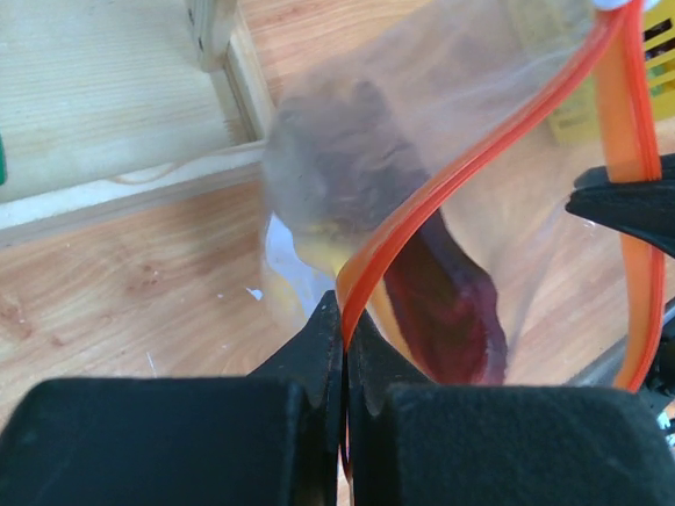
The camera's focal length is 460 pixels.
What distance separates the spot at pixel (78, 88) from the camera? 0.341 m
What depth would a depth sensor at the camera report for the spot at pixel (264, 144)? 0.333 m
Between the spot at pixel (130, 489) and the spot at pixel (58, 274), which is nearer the lens? the spot at pixel (130, 489)
Report the depth value at the spot at pixel (598, 181). 0.142 m
What's the camera's distance to the spot at pixel (193, 505)? 0.029 m
